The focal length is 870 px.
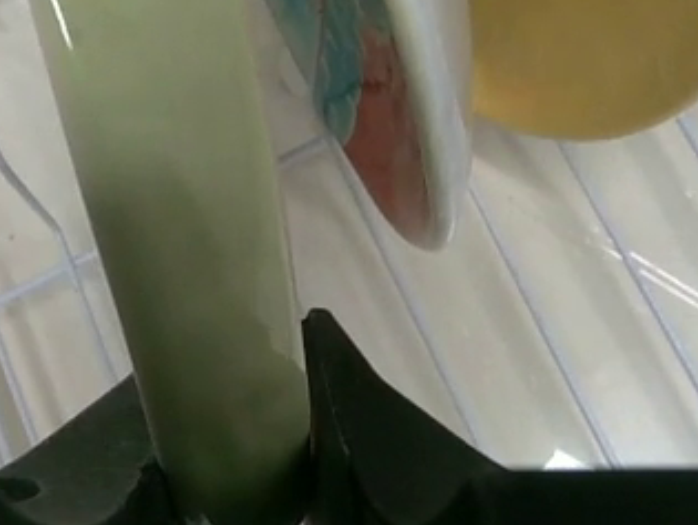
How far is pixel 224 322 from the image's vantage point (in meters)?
0.082

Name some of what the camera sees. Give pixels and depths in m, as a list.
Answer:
- cream plate (125,56): 0.067 m

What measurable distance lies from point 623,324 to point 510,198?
0.051m

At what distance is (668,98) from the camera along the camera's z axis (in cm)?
17.4

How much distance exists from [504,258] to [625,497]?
251mm

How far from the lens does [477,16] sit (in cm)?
23.1

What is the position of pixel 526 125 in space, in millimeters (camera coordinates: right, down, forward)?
(44, -35, 223)

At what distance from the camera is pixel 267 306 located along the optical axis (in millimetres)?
84

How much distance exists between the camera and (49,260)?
11.60 inches

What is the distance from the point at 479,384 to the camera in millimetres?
281

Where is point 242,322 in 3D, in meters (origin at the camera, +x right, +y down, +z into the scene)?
(-0.010, 0.006, 0.083)

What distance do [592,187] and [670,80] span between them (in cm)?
11.2

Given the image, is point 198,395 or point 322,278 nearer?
point 198,395

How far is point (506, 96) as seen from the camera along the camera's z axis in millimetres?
229

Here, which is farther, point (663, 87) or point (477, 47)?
point (477, 47)

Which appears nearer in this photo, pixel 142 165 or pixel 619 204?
pixel 142 165

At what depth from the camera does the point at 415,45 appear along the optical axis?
12.0cm
